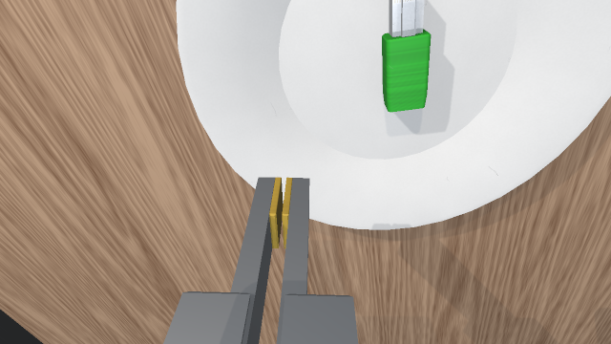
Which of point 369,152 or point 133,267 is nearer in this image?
point 369,152

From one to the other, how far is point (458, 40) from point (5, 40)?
0.20 m

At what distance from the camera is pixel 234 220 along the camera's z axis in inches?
7.87

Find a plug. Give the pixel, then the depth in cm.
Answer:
(405, 56), 12.4 cm

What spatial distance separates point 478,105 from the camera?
148 millimetres

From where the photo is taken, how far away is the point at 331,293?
240mm

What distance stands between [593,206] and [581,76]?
0.10 metres

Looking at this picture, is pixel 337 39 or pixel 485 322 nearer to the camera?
pixel 337 39

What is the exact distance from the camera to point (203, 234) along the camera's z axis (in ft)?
0.68

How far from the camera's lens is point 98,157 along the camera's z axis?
17.6 cm

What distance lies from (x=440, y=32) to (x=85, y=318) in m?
0.34

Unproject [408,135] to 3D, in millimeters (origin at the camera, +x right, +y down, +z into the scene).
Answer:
(51, -18, 158)

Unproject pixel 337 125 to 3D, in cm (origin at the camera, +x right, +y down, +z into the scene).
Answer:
(1.6, -2.3, 15.6)

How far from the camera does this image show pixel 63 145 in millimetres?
172

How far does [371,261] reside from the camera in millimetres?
218

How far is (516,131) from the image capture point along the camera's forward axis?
14.7cm

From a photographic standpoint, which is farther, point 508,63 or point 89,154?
point 89,154

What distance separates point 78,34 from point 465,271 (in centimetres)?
26.3

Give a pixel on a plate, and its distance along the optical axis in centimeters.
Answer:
(339, 125), 15.6 centimeters
